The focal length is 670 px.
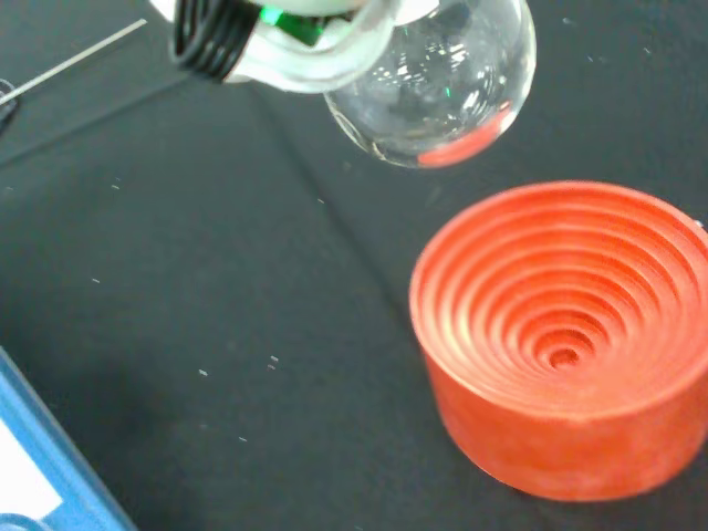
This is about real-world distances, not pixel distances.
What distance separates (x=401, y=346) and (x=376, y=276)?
4.1cm

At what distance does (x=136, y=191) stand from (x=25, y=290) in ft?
0.257

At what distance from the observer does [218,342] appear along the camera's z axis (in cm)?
29.3

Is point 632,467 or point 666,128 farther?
point 666,128

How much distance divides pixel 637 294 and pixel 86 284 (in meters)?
0.253

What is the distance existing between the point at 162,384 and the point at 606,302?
179 mm

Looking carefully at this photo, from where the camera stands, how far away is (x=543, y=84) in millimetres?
361

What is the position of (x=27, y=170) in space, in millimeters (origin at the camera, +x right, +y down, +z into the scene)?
(-204, -59, 422)

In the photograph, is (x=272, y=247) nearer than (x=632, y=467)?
No

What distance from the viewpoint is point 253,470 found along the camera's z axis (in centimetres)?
24.8

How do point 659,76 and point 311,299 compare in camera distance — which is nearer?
point 311,299

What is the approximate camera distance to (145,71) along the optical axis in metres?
0.473

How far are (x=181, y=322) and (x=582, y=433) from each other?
0.187m

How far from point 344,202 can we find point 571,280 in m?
0.132

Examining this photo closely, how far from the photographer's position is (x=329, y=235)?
322mm

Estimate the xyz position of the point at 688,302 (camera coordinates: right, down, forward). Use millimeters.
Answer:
(99, 11, 203)

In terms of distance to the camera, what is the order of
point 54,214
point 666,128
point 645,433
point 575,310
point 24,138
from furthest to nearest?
1. point 24,138
2. point 54,214
3. point 666,128
4. point 575,310
5. point 645,433

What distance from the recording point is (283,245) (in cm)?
32.5

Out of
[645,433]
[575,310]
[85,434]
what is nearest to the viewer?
[645,433]

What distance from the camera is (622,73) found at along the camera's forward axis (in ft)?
1.155

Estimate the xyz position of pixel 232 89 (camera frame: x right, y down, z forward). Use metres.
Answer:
(-0.079, -0.113, 0.432)

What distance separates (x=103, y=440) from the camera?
27.2 cm

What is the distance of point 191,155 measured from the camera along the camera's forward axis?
39.3 centimetres
